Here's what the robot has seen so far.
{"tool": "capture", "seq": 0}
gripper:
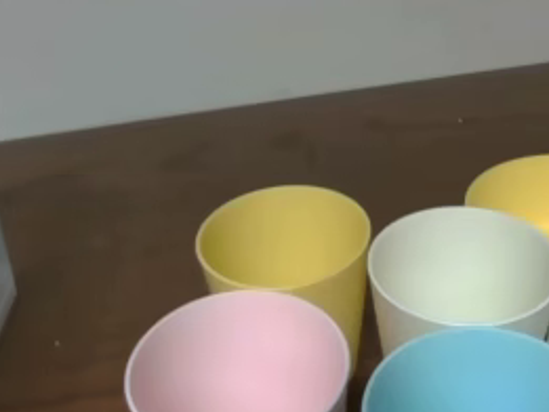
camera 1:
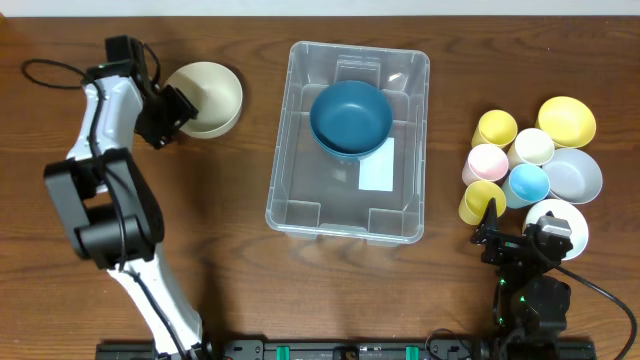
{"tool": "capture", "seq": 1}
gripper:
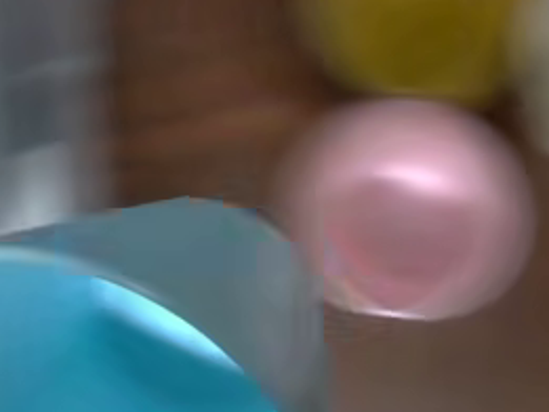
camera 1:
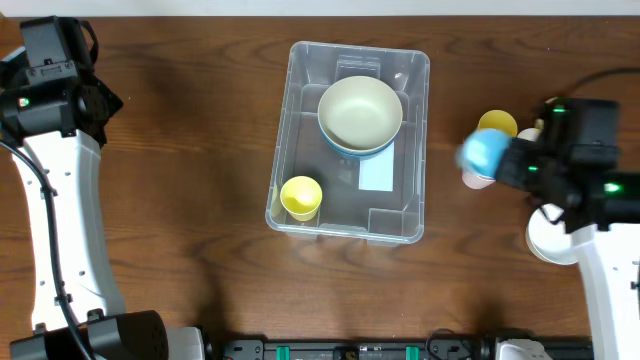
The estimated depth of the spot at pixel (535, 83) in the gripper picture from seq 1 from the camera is 0.243 m.
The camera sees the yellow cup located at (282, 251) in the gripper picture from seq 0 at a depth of 0.335 m.
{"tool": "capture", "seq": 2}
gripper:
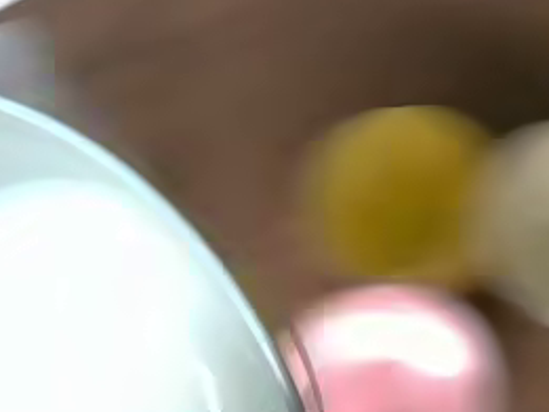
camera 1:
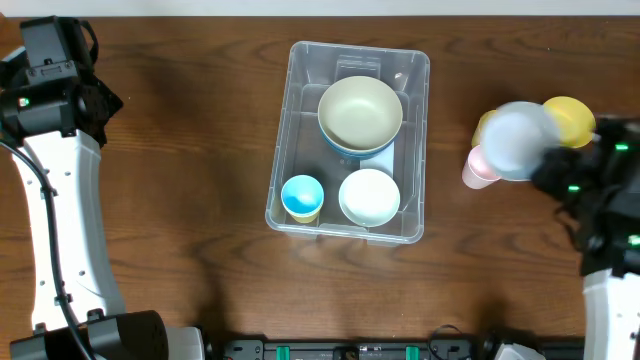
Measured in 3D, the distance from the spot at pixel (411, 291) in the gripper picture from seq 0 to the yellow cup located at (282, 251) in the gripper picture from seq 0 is 0.067 m.
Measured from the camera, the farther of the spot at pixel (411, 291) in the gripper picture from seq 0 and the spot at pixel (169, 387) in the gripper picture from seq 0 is the spot at pixel (411, 291) in the gripper picture from seq 0.
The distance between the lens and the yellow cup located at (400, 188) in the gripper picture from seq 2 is 0.301 m.
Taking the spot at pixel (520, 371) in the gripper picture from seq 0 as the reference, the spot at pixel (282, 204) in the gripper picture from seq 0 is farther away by 0.099 m.
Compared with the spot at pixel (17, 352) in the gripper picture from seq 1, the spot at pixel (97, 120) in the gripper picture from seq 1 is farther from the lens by 0.224 m.
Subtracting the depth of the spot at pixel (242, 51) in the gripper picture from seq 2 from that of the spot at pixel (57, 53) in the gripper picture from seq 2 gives 0.075 m.
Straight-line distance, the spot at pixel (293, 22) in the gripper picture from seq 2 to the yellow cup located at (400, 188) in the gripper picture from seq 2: 0.190 m.
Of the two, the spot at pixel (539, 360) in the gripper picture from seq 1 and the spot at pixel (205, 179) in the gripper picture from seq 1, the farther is the spot at pixel (205, 179) in the gripper picture from seq 1.
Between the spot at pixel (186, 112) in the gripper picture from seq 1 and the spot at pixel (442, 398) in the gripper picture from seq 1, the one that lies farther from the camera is the spot at pixel (186, 112) in the gripper picture from seq 1.
